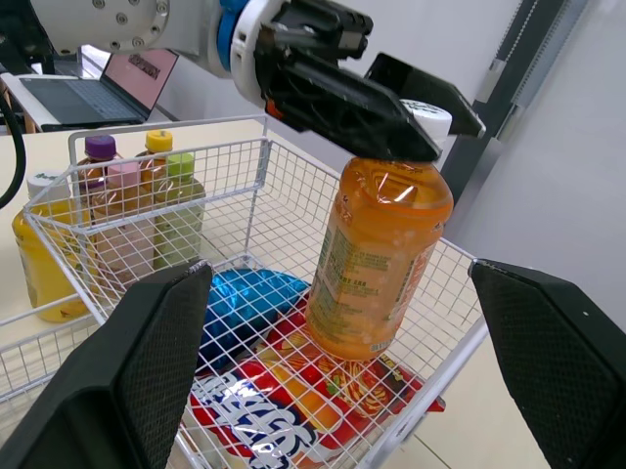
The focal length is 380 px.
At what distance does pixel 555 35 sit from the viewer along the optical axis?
661 millimetres

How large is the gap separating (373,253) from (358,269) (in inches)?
0.56

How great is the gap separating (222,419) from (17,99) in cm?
119.2

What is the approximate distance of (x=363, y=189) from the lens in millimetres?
196

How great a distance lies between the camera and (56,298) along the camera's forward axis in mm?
360

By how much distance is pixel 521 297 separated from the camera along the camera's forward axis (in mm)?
80

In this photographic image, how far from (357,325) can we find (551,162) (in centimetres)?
65.9

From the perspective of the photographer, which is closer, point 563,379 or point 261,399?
point 563,379

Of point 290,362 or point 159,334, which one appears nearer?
point 159,334

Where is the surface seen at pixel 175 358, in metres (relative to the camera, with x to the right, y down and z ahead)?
(-0.027, 0.024, 0.076)

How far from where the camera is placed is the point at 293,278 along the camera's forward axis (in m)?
0.385

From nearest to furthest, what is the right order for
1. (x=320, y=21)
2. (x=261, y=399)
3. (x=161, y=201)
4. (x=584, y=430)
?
(x=584, y=430), (x=320, y=21), (x=261, y=399), (x=161, y=201)

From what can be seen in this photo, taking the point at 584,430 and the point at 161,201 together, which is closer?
the point at 584,430

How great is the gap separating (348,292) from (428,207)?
68 mm

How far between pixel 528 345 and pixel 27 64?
262 millimetres

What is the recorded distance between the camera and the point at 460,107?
7.32 inches

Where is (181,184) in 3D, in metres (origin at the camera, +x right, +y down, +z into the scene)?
(-0.139, -0.055, 0.406)

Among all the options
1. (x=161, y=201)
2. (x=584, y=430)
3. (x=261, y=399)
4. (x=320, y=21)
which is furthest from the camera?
(x=161, y=201)

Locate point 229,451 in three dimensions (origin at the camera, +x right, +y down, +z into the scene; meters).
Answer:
(-0.054, 0.142, 0.250)

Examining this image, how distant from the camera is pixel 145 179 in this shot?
38.4cm

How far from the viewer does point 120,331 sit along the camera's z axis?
63 mm

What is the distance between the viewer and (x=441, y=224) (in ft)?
0.689

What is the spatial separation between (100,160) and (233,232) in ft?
0.668
